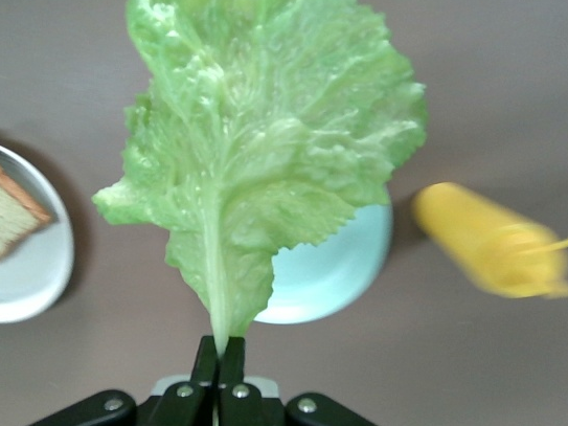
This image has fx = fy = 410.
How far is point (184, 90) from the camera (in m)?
0.141
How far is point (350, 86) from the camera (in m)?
0.146
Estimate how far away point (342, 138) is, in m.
0.149
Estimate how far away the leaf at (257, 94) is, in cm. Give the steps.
Real span: about 11.8 cm
Endpoints: (118, 224), (357, 3)
Span in the image = sqrt((357 - 118)^2 + (224 - 3)^2) = 326 px
Distance = focal length * real span / span in the image = 410 * 11.8 / 326 = 14.8 cm
